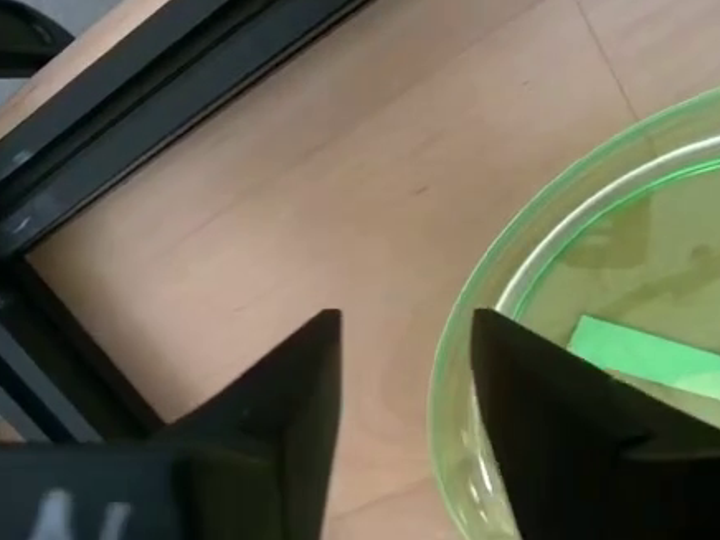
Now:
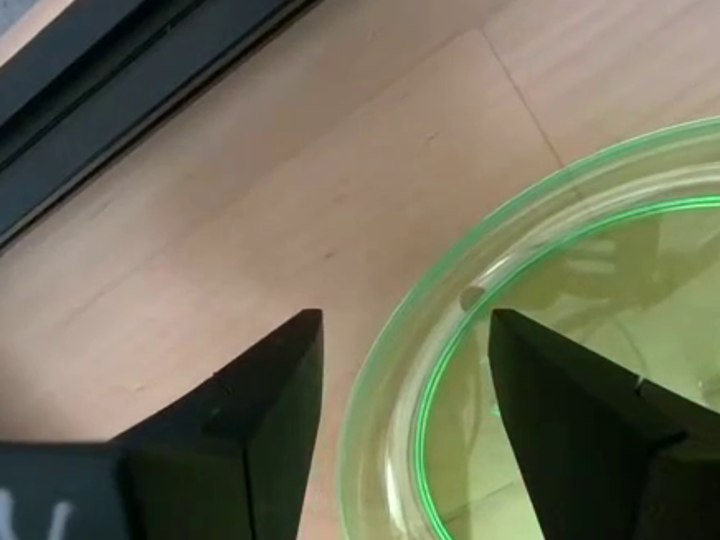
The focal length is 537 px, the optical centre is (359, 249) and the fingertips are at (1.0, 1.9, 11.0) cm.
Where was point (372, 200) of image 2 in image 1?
[464, 142]
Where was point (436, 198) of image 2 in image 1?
[521, 144]
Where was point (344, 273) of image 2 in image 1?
[437, 207]
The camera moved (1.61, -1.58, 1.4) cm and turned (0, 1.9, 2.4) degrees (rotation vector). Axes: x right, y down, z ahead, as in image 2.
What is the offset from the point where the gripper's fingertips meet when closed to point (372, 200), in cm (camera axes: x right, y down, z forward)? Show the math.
Match in image 1: (464, 142)
Lens distortion: small
Corrected for the turn = (464, 142) rotated by (0, -1.9, -2.4) degrees = (441, 139)
Disparity in x = 441 - 372 = 69 px
Pixels from centre = 441 - 359 = 82 px
Depth = (focal length · move right - pixels from centre · move ahead) / disparity = (537 · 1.61 - 82 · 1.4) / 69 = (864.57 - 114.8) / 69 = 749.77 / 69 = 10.9 cm
Right of the camera = (x - centre x) · depth / focal length = (372 - 359) · 10.9 / 537 = 0.3 cm
Down from the camera = (y - centre y) · depth / focal length = (200 - 249) · 10.9 / 537 = -1.0 cm
From the fingertips = (right, down, depth) - fingertips = (0.3, -1.0, 10.9) - (1.0, 1.9, 11.0) = (-0.7, -2.9, -0.1) cm
Between the fingers? no
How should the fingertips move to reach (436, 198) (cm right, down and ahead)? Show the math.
Match in image 1: (521, 144)
Lens distortion: small
Corrected for the turn = (521, 144) rotated by (0, -1.9, -2.4) degrees = (497, 139)
Disparity in x = 497 - 436 = 61 px
Pixels from centre = 497 - 359 = 138 px
Depth = (focal length · move right - pixels from centre · move ahead) / disparity = (537 · 1.61 - 138 · 1.4) / 61 = (864.57 - 193.2) / 61 = 671.37 / 61 = 11.0 cm
Right of the camera = (x - centre x) · depth / focal length = (436 - 359) · 11.0 / 537 = 1.6 cm
Down from the camera = (y - centre y) · depth / focal length = (198 - 249) · 11.0 / 537 = -1.0 cm
From the fingertips = (right, down, depth) - fingertips = (1.6, -1.0, 11.0) - (1.0, 1.9, 11.0) = (0.6, -2.9, 0.0) cm
Between the fingers? no
